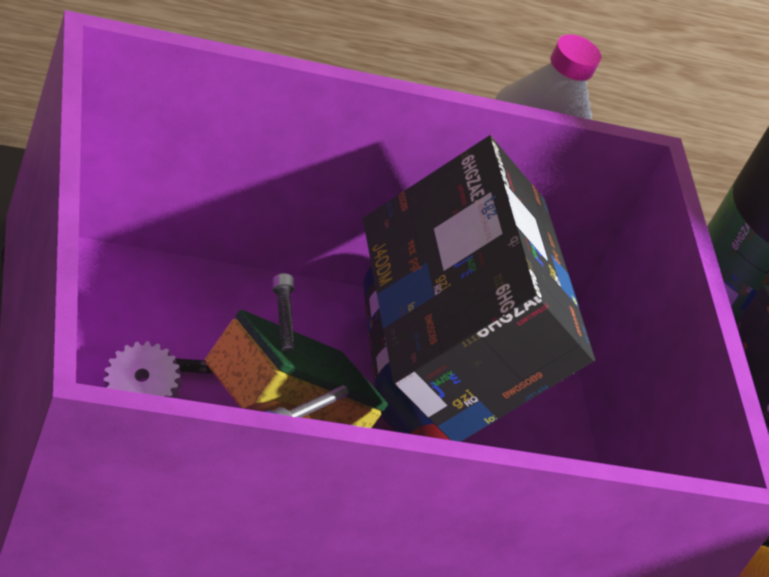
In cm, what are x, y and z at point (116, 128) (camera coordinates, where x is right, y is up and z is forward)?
(-16.4, 9.7, 122.2)

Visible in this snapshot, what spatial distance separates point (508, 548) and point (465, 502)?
0.164 ft

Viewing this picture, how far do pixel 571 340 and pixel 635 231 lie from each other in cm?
21.3

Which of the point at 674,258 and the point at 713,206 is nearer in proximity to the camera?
the point at 674,258

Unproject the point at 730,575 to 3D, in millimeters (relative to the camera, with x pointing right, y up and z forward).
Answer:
(193, -160, 1117)

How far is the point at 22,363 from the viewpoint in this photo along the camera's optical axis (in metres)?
1.088

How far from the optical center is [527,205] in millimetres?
1191

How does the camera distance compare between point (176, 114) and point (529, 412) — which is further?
point (529, 412)

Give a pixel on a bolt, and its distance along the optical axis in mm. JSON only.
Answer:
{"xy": [284, 310], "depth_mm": 1163}

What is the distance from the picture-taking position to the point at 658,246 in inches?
49.81

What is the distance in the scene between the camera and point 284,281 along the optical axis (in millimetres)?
1171

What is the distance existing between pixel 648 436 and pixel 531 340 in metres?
0.164

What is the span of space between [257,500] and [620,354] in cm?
34.7

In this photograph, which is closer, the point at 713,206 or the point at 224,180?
the point at 224,180

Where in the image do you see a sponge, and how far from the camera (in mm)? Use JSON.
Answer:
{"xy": [291, 374], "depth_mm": 1147}

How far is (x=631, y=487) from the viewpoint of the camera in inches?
41.42

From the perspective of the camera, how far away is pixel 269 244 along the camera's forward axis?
1.304 metres

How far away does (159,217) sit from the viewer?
1.278m

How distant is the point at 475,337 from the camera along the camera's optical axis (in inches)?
43.26
